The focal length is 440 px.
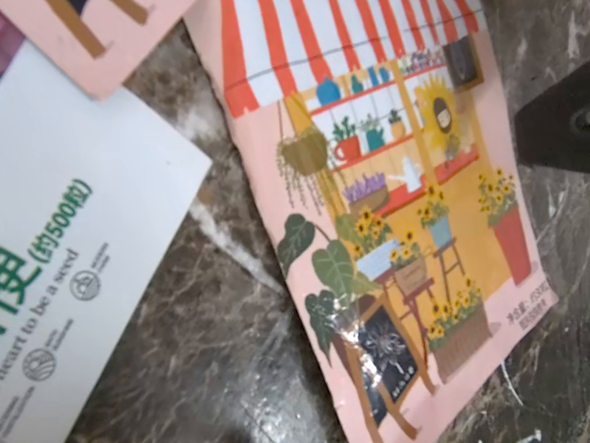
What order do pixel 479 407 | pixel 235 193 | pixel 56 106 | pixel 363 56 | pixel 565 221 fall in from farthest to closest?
pixel 565 221 > pixel 479 407 > pixel 363 56 > pixel 235 193 > pixel 56 106

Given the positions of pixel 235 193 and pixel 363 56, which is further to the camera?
pixel 363 56

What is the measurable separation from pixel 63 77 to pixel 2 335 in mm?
50

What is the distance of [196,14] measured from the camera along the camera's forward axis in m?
0.11

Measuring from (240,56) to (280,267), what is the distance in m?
0.05

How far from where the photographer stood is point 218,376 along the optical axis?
10.1cm

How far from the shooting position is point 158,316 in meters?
0.10

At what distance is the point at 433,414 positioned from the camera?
0.13 meters

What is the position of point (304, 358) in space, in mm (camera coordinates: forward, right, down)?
(116, 2, 35)

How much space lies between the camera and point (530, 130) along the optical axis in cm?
14.2

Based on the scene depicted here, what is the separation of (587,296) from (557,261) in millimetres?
27

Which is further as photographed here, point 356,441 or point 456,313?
point 456,313

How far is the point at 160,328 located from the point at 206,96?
54 mm

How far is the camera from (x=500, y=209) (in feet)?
0.55

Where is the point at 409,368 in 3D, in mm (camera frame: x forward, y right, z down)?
(130, 34, 42)

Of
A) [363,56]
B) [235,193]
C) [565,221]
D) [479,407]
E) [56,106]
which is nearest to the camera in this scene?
[56,106]

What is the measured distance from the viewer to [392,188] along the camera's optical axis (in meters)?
0.13

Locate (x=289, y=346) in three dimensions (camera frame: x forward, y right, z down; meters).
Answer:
(0.114, -0.002, 0.032)

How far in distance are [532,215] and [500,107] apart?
0.139 feet

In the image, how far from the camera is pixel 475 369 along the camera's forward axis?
5.85 inches

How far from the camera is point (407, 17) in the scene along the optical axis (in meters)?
0.15

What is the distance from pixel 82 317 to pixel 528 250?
6.37 inches

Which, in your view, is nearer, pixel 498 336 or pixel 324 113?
pixel 324 113
